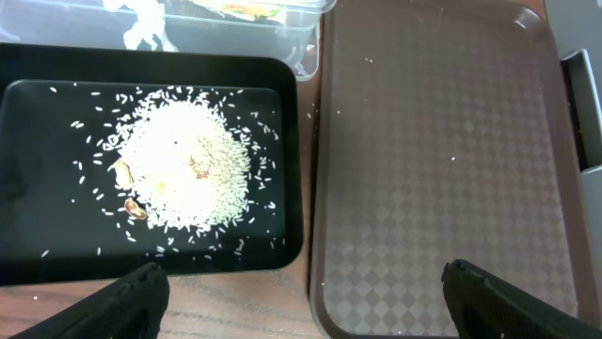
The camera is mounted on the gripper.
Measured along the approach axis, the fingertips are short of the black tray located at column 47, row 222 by 13.6 cm.
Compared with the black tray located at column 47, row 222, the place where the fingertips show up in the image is lower.
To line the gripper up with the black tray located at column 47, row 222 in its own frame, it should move 21.3 cm to the left and 7.8 cm down.
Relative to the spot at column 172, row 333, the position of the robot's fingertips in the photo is higher.
